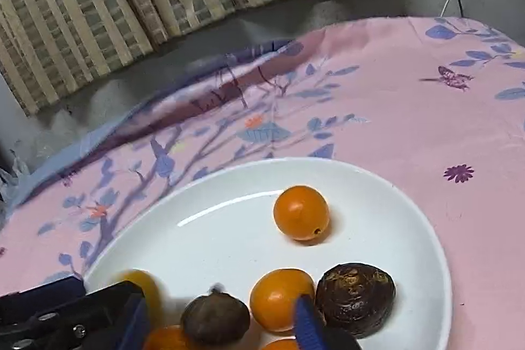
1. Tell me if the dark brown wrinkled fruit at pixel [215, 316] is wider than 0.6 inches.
Yep
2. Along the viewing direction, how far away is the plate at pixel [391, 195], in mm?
Approx. 193 millimetres
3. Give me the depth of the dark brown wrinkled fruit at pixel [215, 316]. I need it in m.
Approx. 0.162 metres
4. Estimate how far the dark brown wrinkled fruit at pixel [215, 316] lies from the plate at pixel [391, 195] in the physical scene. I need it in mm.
Approx. 134 millimetres
